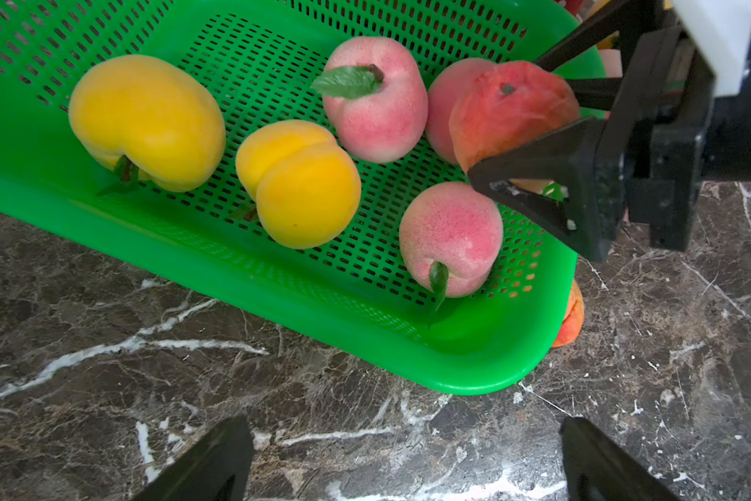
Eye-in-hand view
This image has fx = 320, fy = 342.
<question>Am I, at my fingertips, closer than 48 cm to the leaf at column 351, row 83?</question>
<answer>yes</answer>
<question>To line the hand up with the orange peach at column 453, row 80, how far left or right, and how far up or down? Reply in plain English.</question>
<answer>3.7 cm to the right and 8.4 cm up in the gripper's own frame.</answer>
<question>How far do I need to slide sideways to line up with the green basket at column 248, row 25? Reply in plain English.</question>
<answer>Should be 14.1 cm to the left.</answer>
